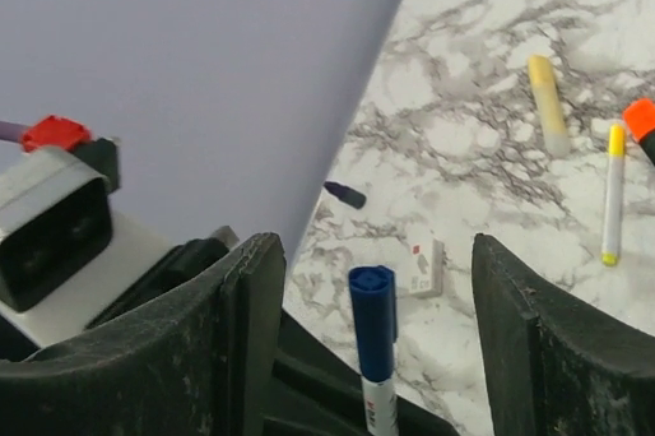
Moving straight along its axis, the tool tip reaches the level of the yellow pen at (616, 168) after 8.8 in.
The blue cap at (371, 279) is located 0.3 in from the end effector's fingertips.
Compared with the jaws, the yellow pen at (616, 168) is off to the right.
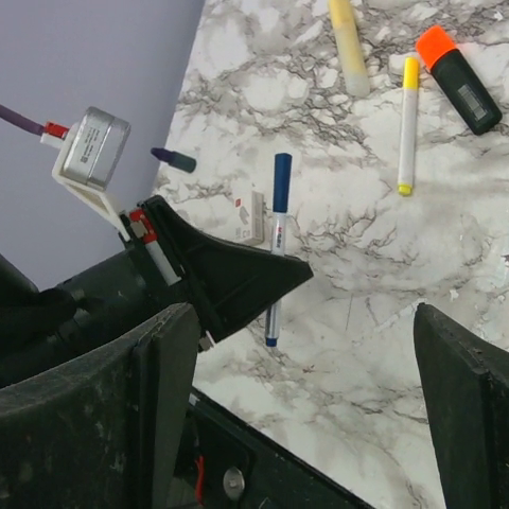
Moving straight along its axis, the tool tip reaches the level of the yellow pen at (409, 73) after 11.6 in.
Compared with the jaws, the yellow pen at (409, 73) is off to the right.
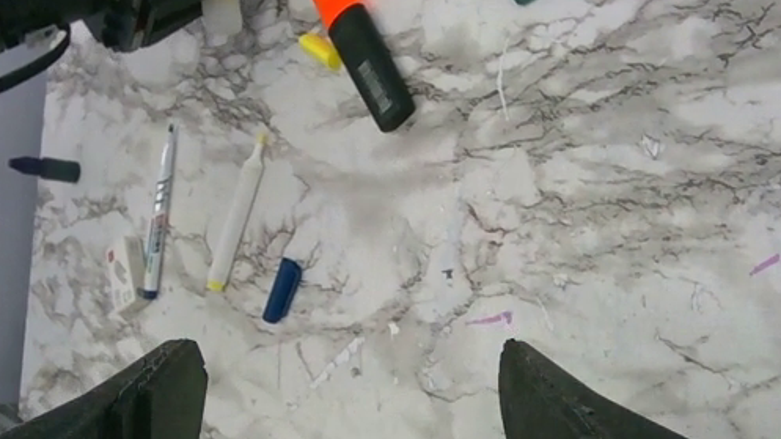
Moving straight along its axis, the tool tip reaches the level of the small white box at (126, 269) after 10.3 in.
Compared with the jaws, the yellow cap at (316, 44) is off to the left.
